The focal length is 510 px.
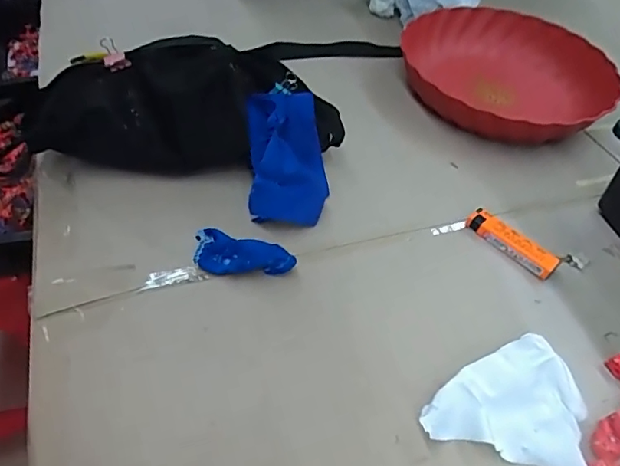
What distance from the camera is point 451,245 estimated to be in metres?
0.446

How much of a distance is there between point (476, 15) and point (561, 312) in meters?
0.440

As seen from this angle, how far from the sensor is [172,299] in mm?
390

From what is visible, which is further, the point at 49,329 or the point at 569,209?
the point at 569,209

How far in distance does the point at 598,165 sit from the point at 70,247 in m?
0.539

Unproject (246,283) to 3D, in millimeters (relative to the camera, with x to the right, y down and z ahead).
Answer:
(-50, 40, 399)

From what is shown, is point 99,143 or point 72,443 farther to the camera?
point 99,143

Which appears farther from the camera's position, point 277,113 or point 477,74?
point 477,74

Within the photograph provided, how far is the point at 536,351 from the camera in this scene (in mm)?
362

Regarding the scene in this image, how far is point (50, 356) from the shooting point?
36.0 cm

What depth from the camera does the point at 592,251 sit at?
0.464 metres

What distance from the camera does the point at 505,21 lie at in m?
0.688

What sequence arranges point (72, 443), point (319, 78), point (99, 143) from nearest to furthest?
point (72, 443)
point (99, 143)
point (319, 78)

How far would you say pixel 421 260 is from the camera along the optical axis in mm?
424

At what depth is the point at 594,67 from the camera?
2.076ft

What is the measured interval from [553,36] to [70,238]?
2.086ft

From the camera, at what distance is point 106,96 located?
43.7cm

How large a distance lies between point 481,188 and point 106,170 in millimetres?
363

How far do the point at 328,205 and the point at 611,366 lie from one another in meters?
0.250

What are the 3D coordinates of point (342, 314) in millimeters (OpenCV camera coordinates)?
(24, 60, 381)

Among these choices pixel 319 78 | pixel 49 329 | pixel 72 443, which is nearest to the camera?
pixel 72 443

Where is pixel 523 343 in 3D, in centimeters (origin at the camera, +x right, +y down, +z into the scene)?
(15.2, 7.9, 37.5)

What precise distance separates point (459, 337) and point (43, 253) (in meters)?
0.337
